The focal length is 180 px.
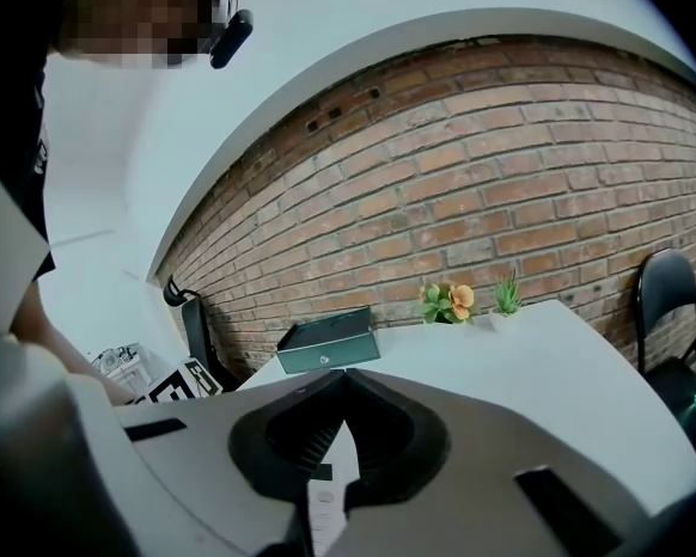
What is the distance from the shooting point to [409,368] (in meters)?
0.324

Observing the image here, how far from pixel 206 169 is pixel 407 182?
0.672 meters

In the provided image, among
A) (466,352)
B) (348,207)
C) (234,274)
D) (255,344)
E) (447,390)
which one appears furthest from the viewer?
(255,344)

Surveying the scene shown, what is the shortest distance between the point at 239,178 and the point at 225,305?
0.660 m

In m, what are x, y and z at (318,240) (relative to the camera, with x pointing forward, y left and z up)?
(0.536, 0.089, 0.114)

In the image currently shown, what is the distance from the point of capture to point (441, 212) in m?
0.385

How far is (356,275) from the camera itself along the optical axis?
1.696ft

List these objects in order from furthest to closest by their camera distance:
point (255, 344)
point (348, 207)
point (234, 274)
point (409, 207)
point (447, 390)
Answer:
point (255, 344), point (234, 274), point (348, 207), point (409, 207), point (447, 390)

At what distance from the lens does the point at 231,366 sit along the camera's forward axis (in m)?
1.123

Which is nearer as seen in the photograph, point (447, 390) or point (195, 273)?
point (447, 390)

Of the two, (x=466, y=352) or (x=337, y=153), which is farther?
(x=337, y=153)

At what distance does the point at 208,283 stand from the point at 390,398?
1.184 metres

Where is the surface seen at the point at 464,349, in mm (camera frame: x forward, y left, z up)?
(311, -234, -143)

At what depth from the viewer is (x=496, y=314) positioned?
11.79 inches

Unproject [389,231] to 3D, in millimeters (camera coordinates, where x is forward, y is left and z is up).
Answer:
(447, -105, 121)

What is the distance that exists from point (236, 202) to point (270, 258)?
0.292 m

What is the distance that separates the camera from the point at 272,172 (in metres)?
0.536

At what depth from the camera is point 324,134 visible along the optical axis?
17.09 inches

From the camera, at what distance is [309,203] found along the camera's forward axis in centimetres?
51.5

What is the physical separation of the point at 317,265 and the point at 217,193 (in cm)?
62.4

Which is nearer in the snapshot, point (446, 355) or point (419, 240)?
point (446, 355)

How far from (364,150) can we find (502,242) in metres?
0.413

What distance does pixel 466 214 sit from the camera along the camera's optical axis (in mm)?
363
